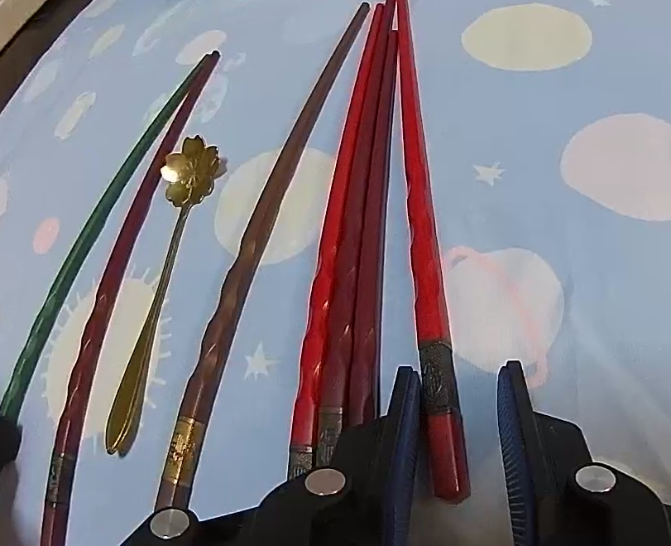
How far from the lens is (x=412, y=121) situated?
0.175m

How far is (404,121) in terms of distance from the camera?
0.176 meters

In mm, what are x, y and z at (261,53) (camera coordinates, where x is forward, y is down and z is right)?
(236, -106, -41)

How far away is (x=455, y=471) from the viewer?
11.1cm

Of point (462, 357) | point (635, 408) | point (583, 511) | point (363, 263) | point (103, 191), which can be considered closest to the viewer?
point (583, 511)

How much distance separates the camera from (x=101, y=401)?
0.533 ft

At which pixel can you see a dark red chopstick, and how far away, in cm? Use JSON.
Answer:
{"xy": [103, 305], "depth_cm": 18.5}

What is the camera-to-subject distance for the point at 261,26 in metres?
0.253

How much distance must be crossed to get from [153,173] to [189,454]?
4.93 inches

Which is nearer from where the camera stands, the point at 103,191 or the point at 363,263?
the point at 363,263

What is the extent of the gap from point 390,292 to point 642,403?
0.074 meters

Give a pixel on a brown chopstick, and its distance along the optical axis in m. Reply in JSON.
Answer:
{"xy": [243, 273], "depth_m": 0.166}

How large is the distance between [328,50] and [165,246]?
0.112 metres

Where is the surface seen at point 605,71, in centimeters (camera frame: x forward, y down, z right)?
(16.1, -7.6, 9.7)

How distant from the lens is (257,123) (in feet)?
0.675

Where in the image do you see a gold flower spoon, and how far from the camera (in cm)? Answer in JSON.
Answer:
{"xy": [161, 279], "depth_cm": 18.0}

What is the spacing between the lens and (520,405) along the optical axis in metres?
0.095

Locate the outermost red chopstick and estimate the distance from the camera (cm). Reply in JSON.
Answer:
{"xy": [422, 230], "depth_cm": 15.0}

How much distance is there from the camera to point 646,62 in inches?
6.17

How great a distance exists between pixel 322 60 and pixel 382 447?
0.584 feet
